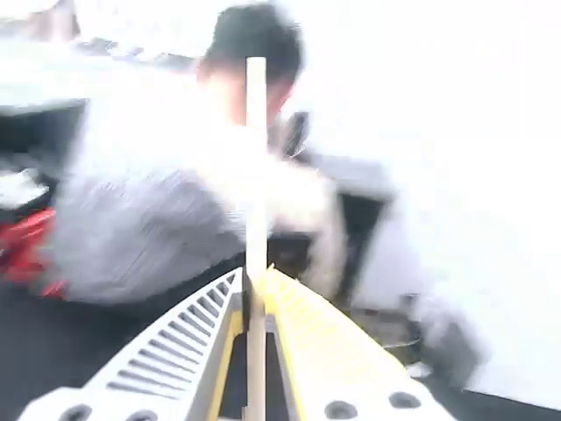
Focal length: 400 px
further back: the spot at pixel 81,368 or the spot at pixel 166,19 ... the spot at pixel 166,19
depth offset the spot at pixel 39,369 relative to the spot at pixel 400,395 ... 0.38 meters
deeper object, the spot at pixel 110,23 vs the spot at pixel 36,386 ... the spot at pixel 110,23
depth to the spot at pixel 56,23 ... 1.80 meters
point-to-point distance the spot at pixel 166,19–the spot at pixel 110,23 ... 0.28 meters
